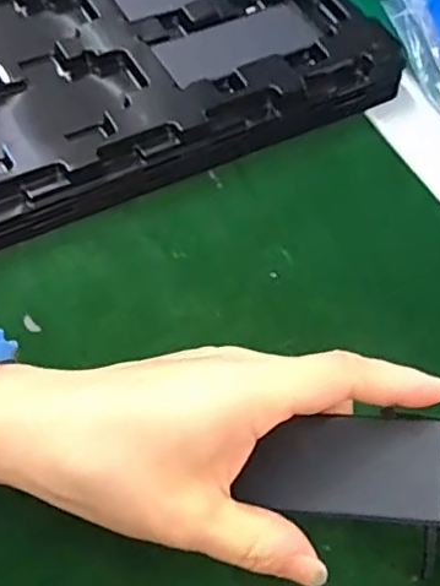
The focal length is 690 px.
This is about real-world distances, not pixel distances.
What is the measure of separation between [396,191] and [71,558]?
0.256 meters

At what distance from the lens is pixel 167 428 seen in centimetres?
22.1

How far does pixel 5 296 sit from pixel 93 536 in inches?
5.13

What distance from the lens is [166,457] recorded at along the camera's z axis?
0.220m

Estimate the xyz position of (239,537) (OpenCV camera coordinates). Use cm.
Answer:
(0.7, 8.4, 22.5)

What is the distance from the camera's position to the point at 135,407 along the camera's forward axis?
225 millimetres

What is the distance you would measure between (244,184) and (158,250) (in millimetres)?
67

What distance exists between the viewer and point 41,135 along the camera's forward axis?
0.364 metres

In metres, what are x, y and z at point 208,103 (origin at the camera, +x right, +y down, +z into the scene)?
(-0.005, -0.097, 0.379)

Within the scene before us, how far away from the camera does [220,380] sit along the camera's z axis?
0.228 meters

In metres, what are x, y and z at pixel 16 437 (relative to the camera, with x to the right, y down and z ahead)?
(-0.067, 0.048, 0.224)

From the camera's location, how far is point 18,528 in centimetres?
26.6

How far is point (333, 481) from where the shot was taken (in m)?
0.244

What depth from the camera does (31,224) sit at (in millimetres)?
347

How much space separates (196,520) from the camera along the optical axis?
8.77 inches
